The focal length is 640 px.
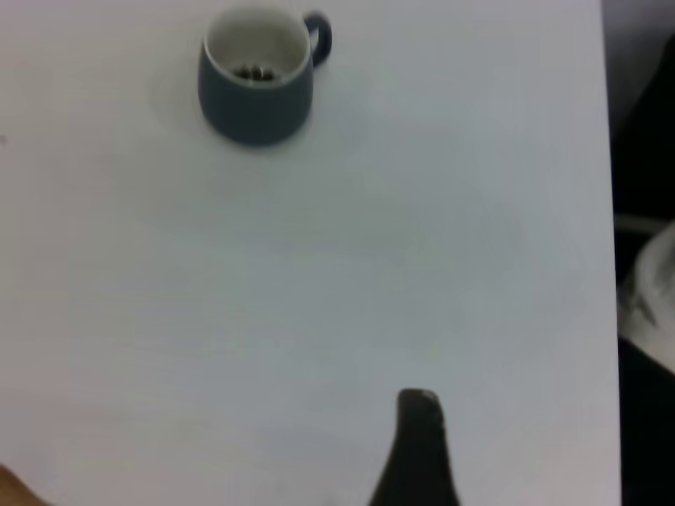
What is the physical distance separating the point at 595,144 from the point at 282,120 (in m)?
0.298

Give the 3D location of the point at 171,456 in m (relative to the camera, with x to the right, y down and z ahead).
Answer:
(-0.112, 0.139, 0.452)

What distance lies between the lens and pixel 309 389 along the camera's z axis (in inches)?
18.94

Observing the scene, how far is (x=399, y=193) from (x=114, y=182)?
238 mm

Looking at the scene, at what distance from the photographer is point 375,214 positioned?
546mm

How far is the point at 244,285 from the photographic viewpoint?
1.660 feet

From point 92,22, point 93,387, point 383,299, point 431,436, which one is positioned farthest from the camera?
point 92,22

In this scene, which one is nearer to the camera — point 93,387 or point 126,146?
point 93,387

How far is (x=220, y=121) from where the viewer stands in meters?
0.532

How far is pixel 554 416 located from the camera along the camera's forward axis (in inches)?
19.61

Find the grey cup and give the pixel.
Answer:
(256,76)

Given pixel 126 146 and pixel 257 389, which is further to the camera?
pixel 126 146

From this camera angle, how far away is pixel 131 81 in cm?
56.7

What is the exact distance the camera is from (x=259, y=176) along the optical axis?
546mm

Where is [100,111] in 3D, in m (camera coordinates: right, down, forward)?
(-0.197, -0.126, 0.551)

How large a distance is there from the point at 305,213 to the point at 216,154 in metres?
0.092

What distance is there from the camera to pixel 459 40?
24.93 inches

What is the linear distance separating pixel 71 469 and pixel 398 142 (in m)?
0.369
